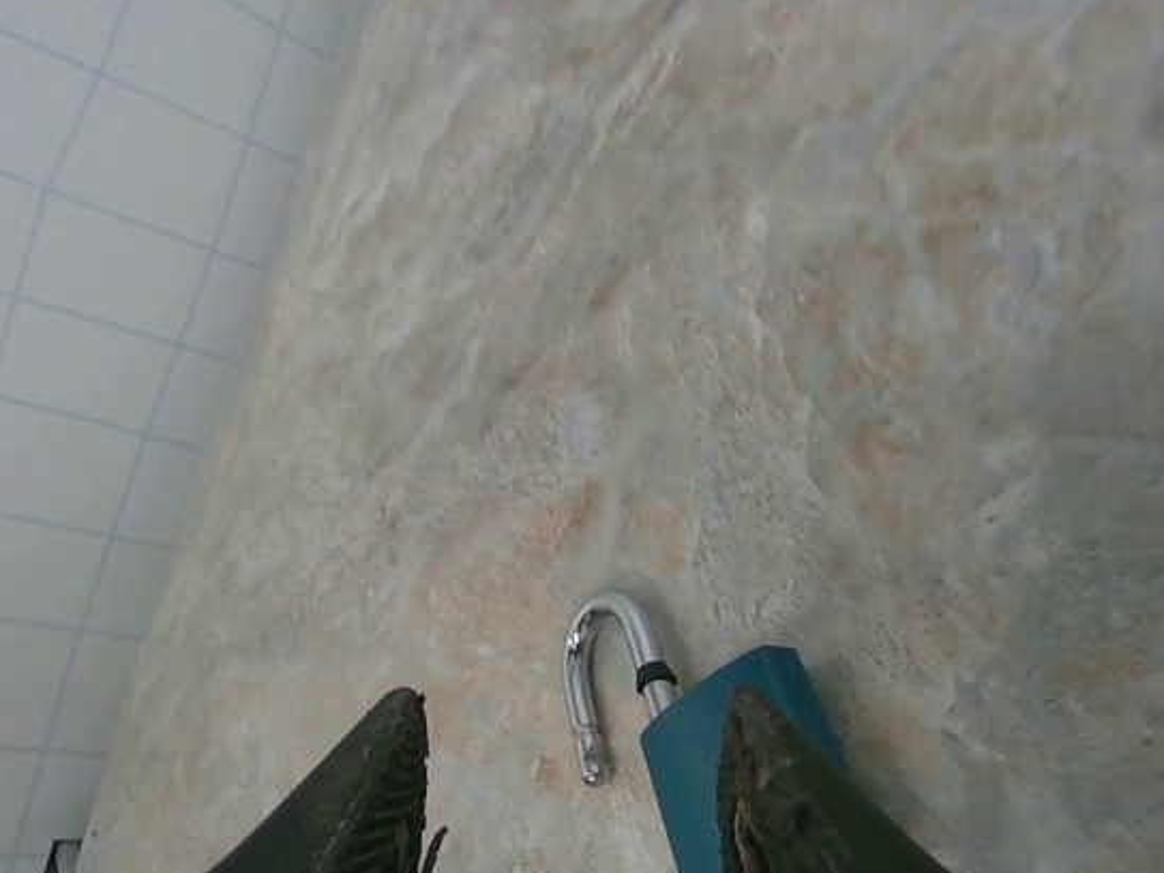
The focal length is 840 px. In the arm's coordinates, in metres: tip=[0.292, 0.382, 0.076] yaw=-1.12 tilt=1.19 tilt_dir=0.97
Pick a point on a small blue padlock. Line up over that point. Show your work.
Small blue padlock: pixel (682, 741)
Going straight down, the gripper lands at: (897, 765)
Gap right in the picture ~ -0.032 m
Gap up in the picture ~ 0.005 m
Picture right, in the arm's axes = (cos(yaw), sin(yaw)) = (cos(-1.12), sin(-1.12)) = (0.436, -0.900)
Picture up, in the arm's axes = (-sin(yaw), cos(yaw)) = (0.900, 0.436)
Move = gap right * picture right + gap up * picture up = -0.032 * (0.436, -0.900) + 0.005 * (0.900, 0.436) = (-0.009, 0.031) m
Goal = tip + move = (0.292, 0.382) + (-0.009, 0.031) = (0.283, 0.413) m
Distance to move = sqrt((-0.009)**2 + 0.031**2) = 0.032 m
Already lined up (within 0.02 m)? 0.032 >= 0.02, so no
